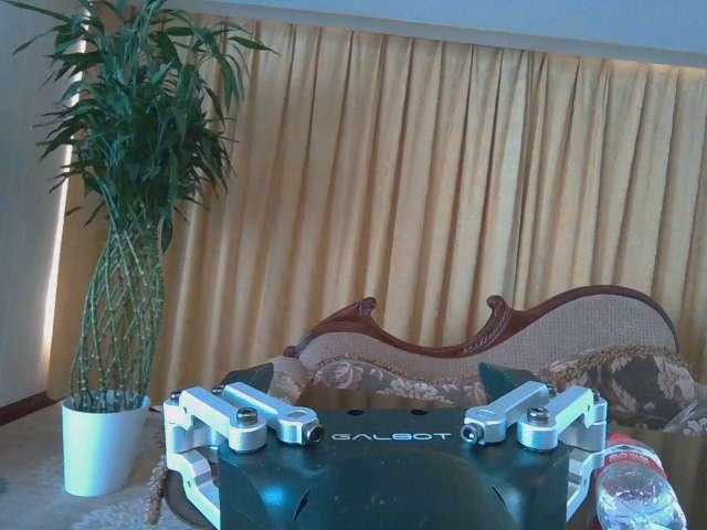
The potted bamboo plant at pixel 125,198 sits 5.7 ft from the camera.
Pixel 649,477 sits 1.3 ft from the camera.
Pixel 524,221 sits 8.0 ft from the camera.
